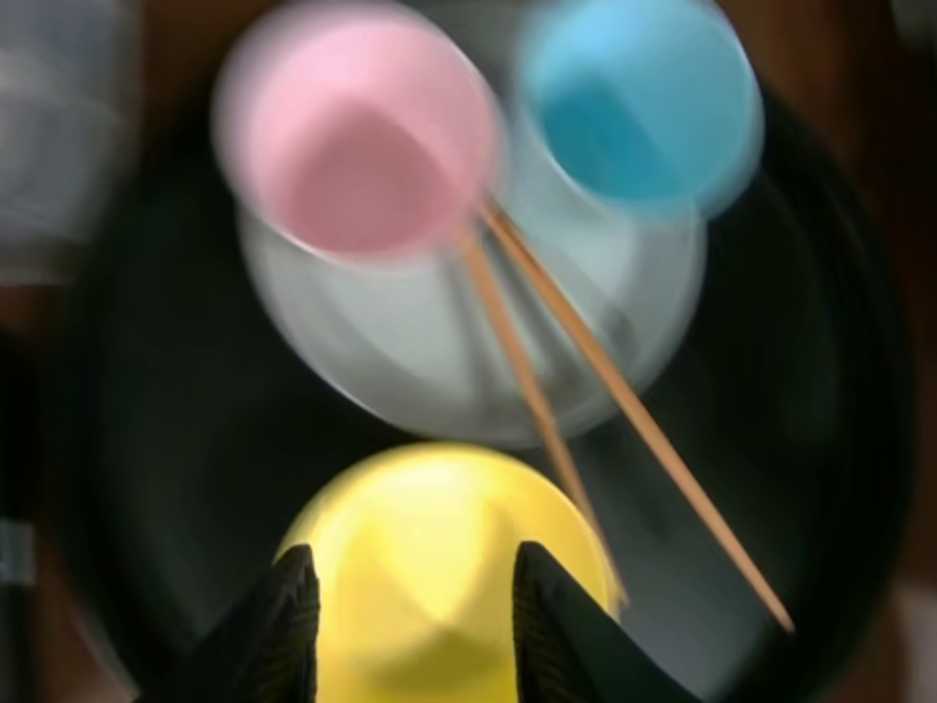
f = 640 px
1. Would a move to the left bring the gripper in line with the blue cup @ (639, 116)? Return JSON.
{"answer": false}
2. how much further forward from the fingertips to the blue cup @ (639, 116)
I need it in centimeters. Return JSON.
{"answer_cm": 16}
